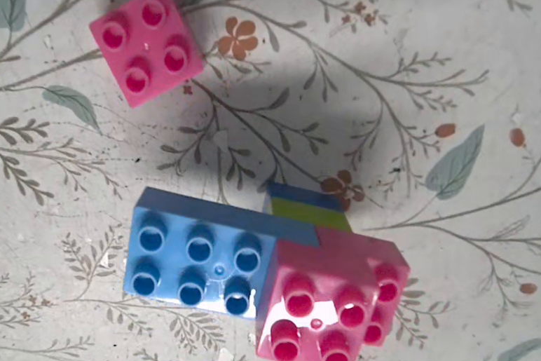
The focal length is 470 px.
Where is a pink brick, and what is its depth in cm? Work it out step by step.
Location: (144, 38)
Edges: (109, 65), (186, 25)
Apparent size = √((186 − 109)² + (65 − 25)²) = 87 px
True size ≈ 3.2 cm
Distance = focal length × true size ÷ apparent size = 470 × 3.2 ÷ 87 = 17.3 cm
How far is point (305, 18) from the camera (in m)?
0.19
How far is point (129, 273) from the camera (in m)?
0.16
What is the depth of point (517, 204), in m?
0.21
